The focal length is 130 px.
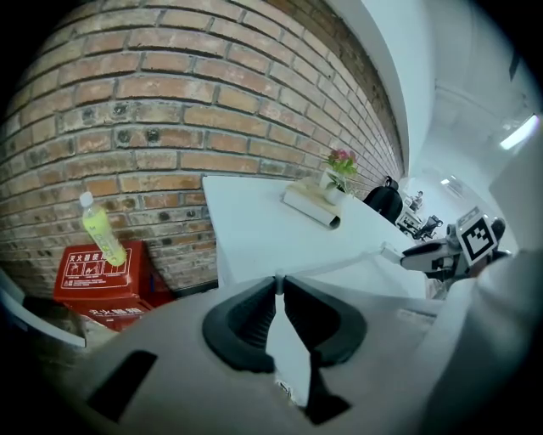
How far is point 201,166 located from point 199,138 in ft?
0.247

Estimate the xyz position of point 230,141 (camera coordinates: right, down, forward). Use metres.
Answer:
(-0.124, -0.203, 0.313)

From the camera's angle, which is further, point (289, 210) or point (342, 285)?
point (289, 210)

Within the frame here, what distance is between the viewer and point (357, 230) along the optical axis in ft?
1.141

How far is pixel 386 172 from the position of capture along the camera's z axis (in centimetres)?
126.3

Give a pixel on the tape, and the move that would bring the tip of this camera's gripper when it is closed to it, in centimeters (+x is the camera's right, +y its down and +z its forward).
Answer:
(339, 264), offset (10.9, 3.7, 10.0)

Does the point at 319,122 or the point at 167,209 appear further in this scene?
the point at 319,122

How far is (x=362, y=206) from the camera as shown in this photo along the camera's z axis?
592mm

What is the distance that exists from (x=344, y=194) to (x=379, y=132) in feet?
2.907

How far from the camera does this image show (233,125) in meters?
0.290

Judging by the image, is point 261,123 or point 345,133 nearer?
point 261,123

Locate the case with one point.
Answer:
(390, 252)

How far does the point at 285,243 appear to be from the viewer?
216 millimetres

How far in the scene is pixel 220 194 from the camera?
0.274m

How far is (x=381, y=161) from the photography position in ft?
3.192

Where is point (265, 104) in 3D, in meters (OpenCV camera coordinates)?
(-0.029, -0.310, 0.290)

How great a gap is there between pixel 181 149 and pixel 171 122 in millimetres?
69

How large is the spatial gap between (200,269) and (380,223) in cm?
88.1

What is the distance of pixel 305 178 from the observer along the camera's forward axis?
423mm
